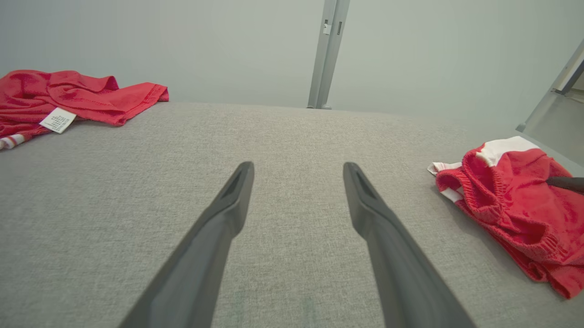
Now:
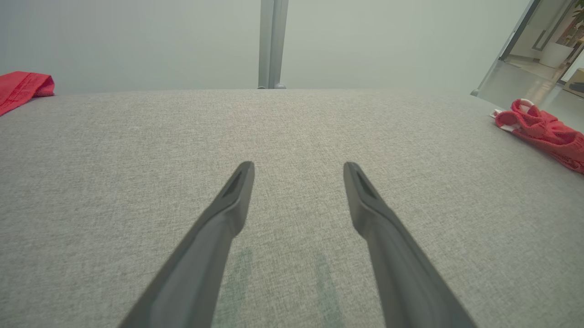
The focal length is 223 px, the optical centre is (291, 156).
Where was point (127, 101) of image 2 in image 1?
[221, 110]
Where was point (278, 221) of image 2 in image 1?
[331, 198]
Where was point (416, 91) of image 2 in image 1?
[452, 120]
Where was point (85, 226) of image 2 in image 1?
[213, 184]
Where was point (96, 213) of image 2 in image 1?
[218, 178]
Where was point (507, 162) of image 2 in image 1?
hidden
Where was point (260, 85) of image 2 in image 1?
[309, 105]
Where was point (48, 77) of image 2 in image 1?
[166, 88]
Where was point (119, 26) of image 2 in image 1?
[206, 51]
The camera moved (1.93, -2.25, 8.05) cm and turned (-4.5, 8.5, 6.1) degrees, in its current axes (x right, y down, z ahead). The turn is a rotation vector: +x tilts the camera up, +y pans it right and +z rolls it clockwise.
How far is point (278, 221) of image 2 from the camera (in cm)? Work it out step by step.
Match in image 1: (331, 198)
Lens distortion: small
With the camera's turn undone = (331, 198) rotated by (4.5, -8.5, -6.1) degrees = (300, 177)
Disparity in y = 177 - 221 = -44 px
Pixels from centre = 177 - 156 = 21 px
Depth = (focal length · move down - pixels from centre · move ahead) / disparity = (223 · (-2.25) - 21 · 8.05) / (-44) = (-501.75 - 169.05) / (-44) = -670.8 / (-44) = 15.2 cm
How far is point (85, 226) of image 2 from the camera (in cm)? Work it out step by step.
Match in image 1: (213, 184)
Lens distortion: too large to triangulate
Estimated depth ≈ 13.3 cm
